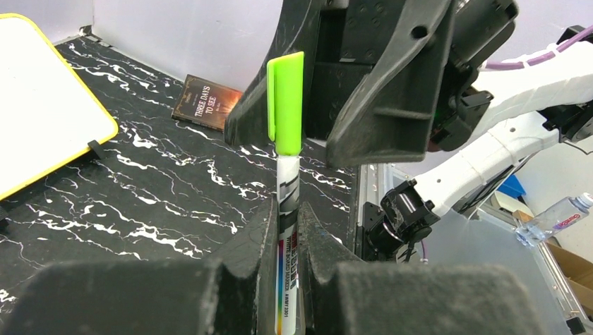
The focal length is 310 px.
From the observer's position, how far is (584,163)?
216.8cm

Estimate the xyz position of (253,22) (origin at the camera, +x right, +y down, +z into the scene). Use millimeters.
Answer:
(-92, -312, 657)

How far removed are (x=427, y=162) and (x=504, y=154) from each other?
0.350 meters

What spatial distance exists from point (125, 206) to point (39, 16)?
1.553ft

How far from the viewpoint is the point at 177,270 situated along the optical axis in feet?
0.109

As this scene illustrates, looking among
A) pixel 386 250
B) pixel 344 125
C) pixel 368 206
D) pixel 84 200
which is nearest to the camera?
pixel 344 125

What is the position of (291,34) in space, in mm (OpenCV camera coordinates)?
(-3, -75, 172)

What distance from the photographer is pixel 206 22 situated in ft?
2.220

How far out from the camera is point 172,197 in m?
0.483

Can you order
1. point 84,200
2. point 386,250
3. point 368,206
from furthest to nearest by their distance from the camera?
point 368,206 → point 386,250 → point 84,200

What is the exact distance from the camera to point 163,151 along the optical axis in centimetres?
54.3

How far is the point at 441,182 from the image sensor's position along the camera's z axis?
1.563ft

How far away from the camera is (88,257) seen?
1.219 ft

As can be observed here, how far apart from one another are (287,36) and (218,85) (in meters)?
0.592

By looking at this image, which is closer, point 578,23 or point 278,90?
point 278,90

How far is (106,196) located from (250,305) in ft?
1.558

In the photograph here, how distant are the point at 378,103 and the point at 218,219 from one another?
40.7 cm

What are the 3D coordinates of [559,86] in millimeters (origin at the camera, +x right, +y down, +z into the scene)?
(283, -88, 330)

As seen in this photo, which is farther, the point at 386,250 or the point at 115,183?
the point at 386,250

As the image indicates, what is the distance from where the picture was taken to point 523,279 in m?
0.696

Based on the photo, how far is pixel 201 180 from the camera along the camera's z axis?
532 mm

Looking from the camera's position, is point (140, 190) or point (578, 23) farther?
point (578, 23)

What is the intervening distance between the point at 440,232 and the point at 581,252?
2071 mm
